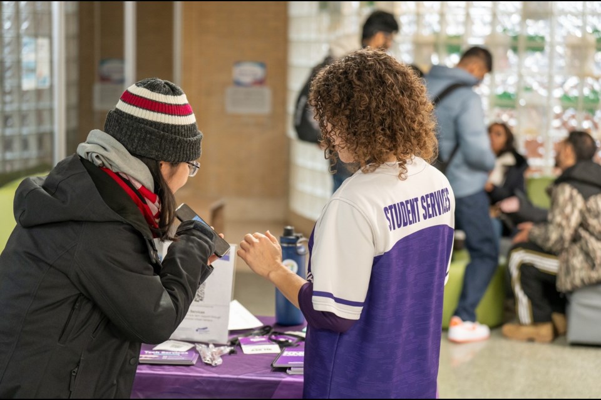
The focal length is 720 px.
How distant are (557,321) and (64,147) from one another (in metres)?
3.75

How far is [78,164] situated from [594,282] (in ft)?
12.0

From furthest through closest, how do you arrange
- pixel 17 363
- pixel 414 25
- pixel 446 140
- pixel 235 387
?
1. pixel 414 25
2. pixel 446 140
3. pixel 235 387
4. pixel 17 363

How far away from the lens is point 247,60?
27.6 feet

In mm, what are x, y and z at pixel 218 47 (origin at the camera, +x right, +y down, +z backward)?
(-965, -1786, -8469)

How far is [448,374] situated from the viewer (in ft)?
13.1

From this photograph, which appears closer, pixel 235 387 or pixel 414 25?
pixel 235 387

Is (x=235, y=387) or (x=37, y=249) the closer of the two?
(x=37, y=249)

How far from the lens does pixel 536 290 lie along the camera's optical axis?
15.3ft

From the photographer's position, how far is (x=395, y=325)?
165 cm

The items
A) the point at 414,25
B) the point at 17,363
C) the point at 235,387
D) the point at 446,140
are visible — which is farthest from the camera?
the point at 414,25

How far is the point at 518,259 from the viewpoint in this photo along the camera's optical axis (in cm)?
469

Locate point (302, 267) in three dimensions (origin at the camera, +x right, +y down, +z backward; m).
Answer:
(0.01, 0.23, -2.50)

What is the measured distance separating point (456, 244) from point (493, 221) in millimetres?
725

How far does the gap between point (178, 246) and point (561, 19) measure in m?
5.35

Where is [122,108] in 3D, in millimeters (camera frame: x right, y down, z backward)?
(-408, -210, -1656)

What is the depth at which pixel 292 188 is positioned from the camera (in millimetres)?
8078

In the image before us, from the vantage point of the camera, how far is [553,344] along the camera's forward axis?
15.1 ft

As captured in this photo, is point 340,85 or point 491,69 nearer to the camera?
point 340,85

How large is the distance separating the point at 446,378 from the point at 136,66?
16.2 feet

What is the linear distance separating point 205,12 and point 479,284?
5.16 m

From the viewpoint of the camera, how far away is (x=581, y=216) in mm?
4398

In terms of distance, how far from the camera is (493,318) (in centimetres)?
493
